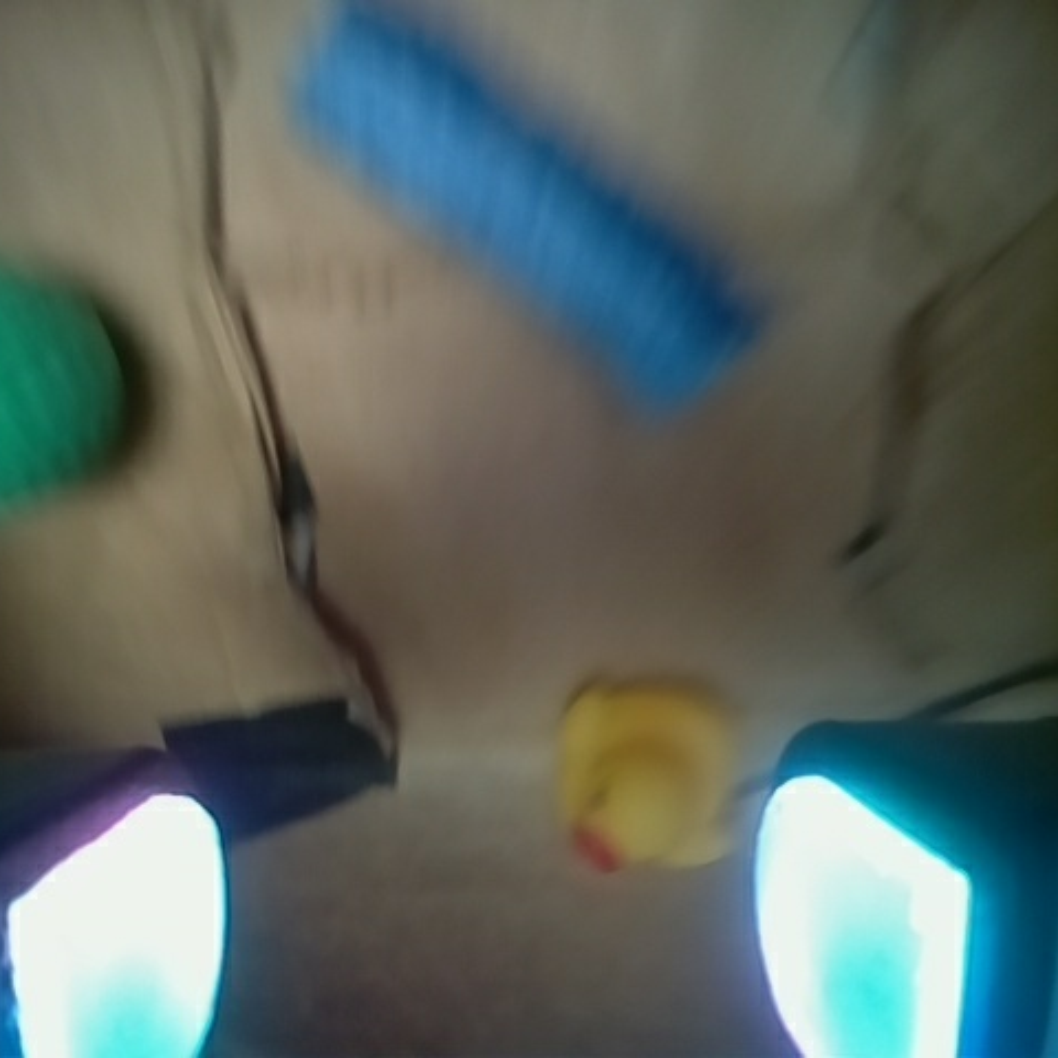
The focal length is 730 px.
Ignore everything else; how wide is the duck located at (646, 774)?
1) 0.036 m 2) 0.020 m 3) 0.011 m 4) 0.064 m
1

